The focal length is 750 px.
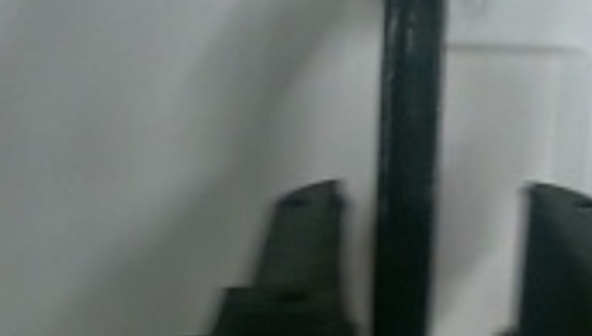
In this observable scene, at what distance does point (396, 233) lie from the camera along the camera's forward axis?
9.1 cm

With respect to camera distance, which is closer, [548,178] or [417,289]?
[417,289]

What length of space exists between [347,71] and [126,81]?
40 millimetres

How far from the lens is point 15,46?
13.9 cm

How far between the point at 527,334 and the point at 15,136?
98 millimetres

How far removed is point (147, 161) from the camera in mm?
143

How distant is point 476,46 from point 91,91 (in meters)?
0.069

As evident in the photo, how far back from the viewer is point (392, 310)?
91mm

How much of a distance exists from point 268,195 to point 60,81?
0.140 feet

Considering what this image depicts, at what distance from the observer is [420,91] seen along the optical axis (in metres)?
0.089

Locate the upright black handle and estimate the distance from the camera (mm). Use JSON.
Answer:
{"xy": [403, 237], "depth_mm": 91}

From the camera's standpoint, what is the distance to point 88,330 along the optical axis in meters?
0.148

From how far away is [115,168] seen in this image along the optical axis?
0.143 meters

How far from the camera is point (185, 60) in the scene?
0.139 m

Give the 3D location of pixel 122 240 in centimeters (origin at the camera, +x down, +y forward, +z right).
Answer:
(1.4, 14.5, -3.3)

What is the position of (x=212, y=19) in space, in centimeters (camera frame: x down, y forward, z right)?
(-2.6, 13.7, -1.4)
